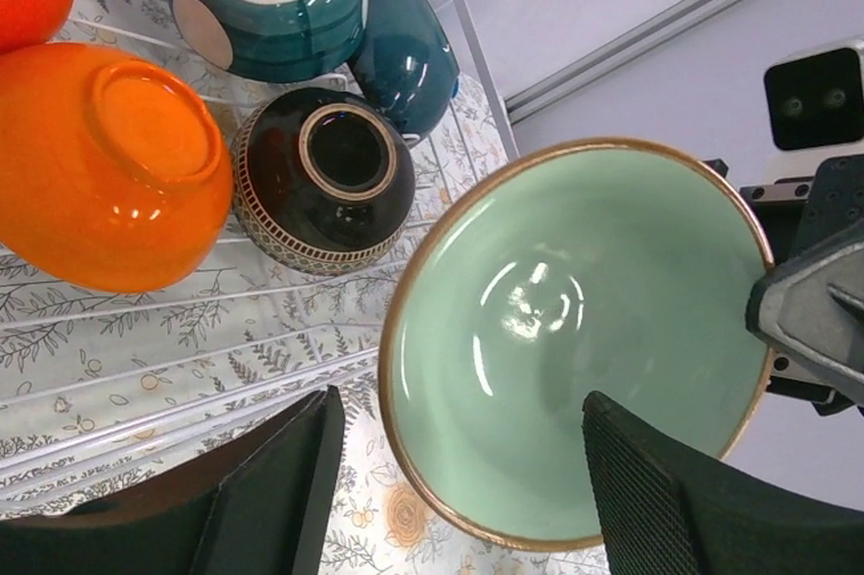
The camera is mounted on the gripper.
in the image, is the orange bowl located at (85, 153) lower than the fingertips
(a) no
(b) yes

(a) no

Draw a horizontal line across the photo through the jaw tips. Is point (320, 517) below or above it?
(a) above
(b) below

(b) below

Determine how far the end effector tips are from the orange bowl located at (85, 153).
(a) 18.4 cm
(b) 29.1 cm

(a) 18.4 cm

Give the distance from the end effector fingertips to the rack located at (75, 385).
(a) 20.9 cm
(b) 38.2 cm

(a) 20.9 cm

